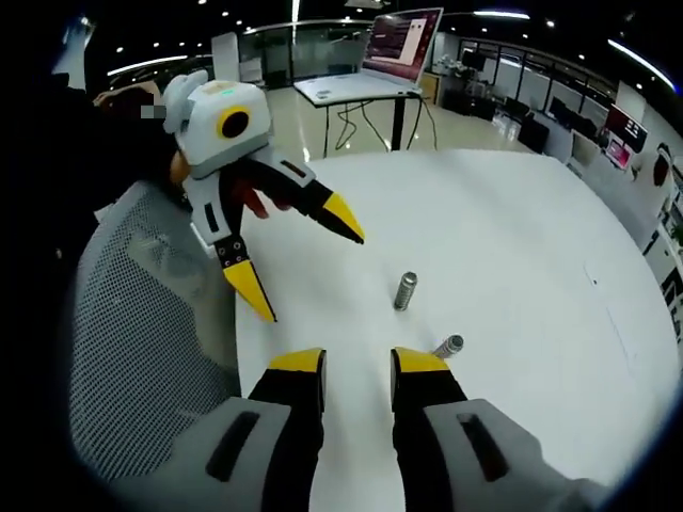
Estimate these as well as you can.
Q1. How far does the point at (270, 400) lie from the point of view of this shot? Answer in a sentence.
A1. The camera is separated from the point at (270, 400) by 6.4 centimetres.

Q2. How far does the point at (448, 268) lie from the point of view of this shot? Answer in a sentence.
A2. The camera is separated from the point at (448, 268) by 27.9 centimetres.

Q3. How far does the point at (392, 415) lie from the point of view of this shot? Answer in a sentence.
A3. The camera is separated from the point at (392, 415) by 16.7 centimetres.

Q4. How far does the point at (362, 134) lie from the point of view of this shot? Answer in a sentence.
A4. The camera is separated from the point at (362, 134) by 227.6 centimetres.

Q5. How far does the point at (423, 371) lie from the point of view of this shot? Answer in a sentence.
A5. The camera is separated from the point at (423, 371) by 7.8 centimetres.

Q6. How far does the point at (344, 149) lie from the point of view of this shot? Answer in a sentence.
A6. The camera is separated from the point at (344, 149) by 202.6 centimetres.

